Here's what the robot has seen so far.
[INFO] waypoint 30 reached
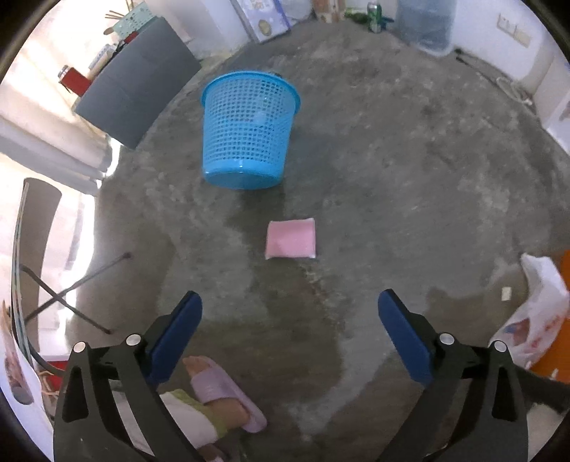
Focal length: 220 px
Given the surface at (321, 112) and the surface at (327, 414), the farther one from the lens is the surface at (321, 112).
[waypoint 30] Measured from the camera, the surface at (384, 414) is 340 millimetres away.
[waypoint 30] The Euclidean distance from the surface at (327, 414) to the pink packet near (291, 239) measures 411 millimetres.
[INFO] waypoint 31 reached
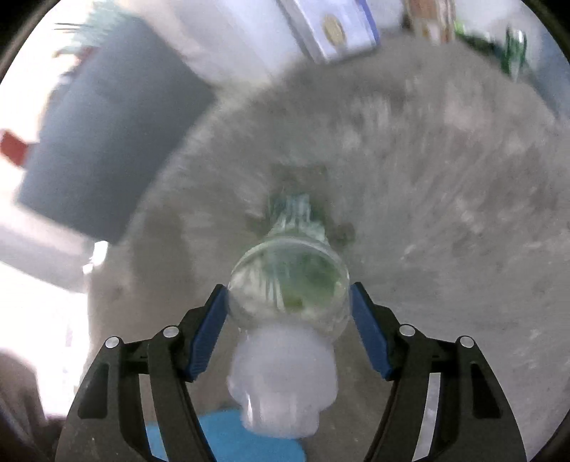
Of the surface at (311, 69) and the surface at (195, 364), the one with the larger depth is the surface at (311, 69).
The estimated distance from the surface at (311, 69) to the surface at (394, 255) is 411 millimetres.
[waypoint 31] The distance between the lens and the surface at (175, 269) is 332 millimetres.
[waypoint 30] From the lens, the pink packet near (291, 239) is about 465 millimetres away.
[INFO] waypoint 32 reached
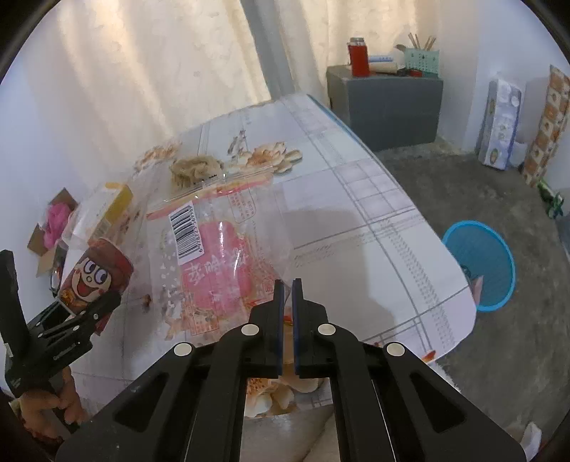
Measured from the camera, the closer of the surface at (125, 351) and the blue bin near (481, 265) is the surface at (125, 351).
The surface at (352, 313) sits 158 millimetres from the camera.
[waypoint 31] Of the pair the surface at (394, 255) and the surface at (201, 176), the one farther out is the surface at (201, 176).
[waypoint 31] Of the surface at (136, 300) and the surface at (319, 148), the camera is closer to the surface at (319, 148).
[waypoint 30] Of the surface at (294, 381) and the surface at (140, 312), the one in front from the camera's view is the surface at (294, 381).
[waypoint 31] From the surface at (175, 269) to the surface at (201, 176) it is 171 millimetres.
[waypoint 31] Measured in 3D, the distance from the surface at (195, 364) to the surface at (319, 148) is 298 millimetres.
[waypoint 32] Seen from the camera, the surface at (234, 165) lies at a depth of 307 millimetres.
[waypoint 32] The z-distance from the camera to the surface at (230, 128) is 391 millimetres.
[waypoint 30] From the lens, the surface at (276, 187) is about 508 millimetres away.
